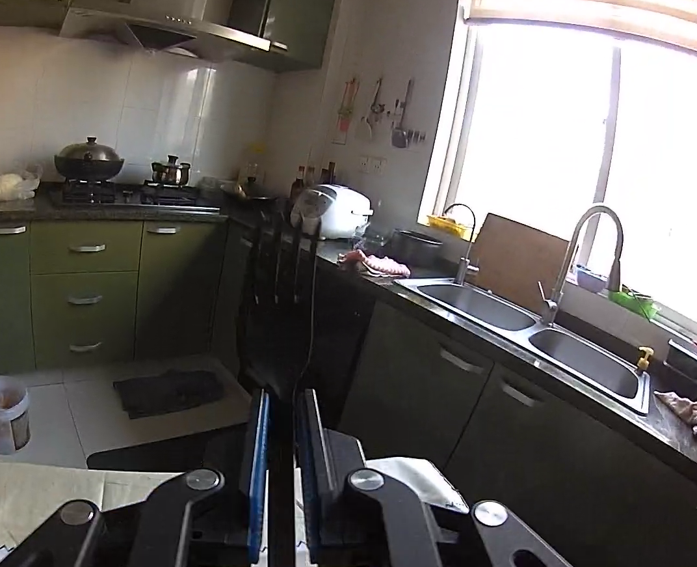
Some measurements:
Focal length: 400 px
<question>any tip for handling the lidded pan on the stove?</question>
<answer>Assume it may be hot and keep it level so the lid doesn't slide off.</answer>
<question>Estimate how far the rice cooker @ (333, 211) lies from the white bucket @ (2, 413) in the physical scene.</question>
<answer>1.44 m</answer>
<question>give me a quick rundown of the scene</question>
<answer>It's a kitchen with green cabinets, dark countertops and a gas stove under a range hood on the left. A white rice cooker sits near the corner, and a steel sink runs below a bright window on the right. In the foreground the gripper is holding a black fork upright.</answer>
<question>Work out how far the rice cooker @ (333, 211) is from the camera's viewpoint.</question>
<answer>1.55 m</answer>
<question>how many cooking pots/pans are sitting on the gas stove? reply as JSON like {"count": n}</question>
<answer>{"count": 2}</answer>
